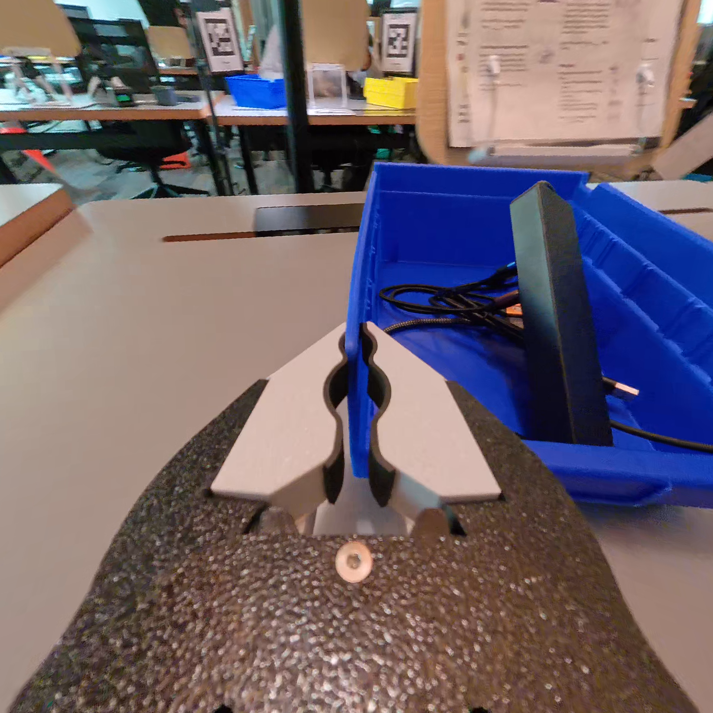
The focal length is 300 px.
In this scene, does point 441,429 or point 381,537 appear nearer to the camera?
point 381,537

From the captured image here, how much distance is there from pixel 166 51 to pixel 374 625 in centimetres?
430.0

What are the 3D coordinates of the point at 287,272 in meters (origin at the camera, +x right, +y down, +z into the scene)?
(-0.080, -0.097, 0.346)

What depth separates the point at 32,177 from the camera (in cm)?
178.0

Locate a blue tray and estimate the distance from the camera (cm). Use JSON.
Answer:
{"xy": [254, 90], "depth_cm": 136.7}

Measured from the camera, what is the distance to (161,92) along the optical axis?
1.237m

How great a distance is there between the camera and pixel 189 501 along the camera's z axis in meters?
0.063

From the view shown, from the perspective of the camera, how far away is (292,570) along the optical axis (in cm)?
4.9

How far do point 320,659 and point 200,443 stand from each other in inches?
2.07

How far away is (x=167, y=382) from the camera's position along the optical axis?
228 mm

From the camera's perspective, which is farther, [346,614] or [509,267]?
[509,267]

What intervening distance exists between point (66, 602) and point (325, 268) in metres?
0.322

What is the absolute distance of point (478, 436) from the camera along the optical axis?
0.255 feet

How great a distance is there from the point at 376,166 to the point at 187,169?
3759mm

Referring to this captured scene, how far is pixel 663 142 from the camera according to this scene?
1.266 ft

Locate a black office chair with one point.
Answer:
(154, 154)

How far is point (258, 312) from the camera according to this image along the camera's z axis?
292mm

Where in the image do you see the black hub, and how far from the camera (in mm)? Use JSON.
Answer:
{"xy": [552, 308], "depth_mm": 180}

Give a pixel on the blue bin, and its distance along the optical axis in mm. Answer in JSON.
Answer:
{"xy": [443, 216], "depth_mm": 322}

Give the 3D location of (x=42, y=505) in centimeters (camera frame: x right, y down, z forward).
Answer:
(-17.2, 8.2, 16.4)

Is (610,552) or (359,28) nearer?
(610,552)

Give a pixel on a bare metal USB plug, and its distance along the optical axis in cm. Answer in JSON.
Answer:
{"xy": [623, 389], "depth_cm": 19.7}

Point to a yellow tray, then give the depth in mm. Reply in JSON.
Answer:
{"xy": [389, 90], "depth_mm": 1495}
